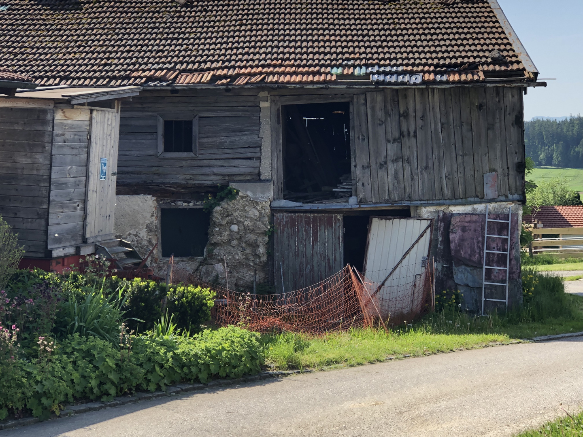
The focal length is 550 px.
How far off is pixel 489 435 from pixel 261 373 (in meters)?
3.11

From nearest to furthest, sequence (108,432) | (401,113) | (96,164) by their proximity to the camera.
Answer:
(108,432) < (96,164) < (401,113)

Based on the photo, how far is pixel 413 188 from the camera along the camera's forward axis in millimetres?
12242

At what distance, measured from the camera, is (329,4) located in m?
14.3

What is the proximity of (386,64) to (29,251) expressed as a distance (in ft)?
26.6

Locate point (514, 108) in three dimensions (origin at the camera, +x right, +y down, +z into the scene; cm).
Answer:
(498, -246, 1216)

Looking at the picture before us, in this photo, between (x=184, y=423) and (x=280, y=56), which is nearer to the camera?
(x=184, y=423)

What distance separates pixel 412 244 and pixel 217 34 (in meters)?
6.93

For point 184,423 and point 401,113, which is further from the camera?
point 401,113

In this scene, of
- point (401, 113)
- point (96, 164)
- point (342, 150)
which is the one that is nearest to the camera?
point (96, 164)

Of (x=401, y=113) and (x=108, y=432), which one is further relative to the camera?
(x=401, y=113)

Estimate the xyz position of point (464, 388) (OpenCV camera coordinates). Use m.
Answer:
(2.17, 2.13, 6.84)

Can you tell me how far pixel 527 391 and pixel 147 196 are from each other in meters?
8.92

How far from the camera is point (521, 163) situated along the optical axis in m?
12.1

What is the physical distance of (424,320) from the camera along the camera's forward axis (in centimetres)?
1084

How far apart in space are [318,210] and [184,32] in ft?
18.3

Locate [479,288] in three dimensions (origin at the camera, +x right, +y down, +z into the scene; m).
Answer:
(4.15, 1.54, 12.02)

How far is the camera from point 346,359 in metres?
8.12

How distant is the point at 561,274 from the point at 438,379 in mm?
15679

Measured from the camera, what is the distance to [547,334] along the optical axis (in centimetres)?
1027

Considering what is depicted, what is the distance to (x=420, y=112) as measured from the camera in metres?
12.2

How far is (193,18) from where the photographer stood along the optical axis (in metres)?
14.1

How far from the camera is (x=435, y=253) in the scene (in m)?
12.2
